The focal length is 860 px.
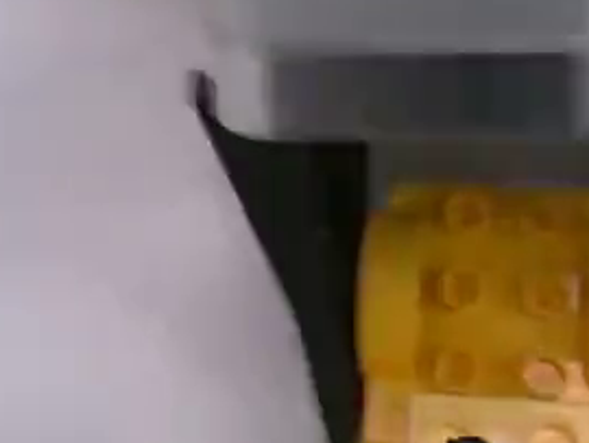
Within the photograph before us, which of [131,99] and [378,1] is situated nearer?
[378,1]

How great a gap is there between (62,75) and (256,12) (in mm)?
165

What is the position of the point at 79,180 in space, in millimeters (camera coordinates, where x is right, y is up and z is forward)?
(-52, 10, 220)

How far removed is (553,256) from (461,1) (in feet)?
0.326

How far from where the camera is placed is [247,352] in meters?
0.194

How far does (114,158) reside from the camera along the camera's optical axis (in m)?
0.221

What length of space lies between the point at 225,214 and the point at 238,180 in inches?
2.45

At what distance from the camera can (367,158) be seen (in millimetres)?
201

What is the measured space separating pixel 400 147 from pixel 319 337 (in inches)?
2.56

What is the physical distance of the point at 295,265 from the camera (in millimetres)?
152

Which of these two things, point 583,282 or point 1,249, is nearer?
point 583,282

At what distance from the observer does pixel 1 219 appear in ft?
0.721

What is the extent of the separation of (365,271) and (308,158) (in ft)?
0.104

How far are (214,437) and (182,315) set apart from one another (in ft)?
0.095

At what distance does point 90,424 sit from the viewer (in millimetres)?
195

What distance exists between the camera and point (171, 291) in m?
0.204

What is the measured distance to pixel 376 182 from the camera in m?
0.203

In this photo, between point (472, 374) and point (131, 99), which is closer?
point (472, 374)

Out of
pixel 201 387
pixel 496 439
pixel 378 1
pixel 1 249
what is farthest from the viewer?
pixel 1 249

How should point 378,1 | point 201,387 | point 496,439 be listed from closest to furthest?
point 378,1, point 496,439, point 201,387

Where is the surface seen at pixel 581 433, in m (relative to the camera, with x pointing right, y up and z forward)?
(0.049, -0.037, 0.142)

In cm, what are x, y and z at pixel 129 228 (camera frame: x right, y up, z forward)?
(-3.8, -0.1, 21.2)

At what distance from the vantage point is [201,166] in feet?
0.705
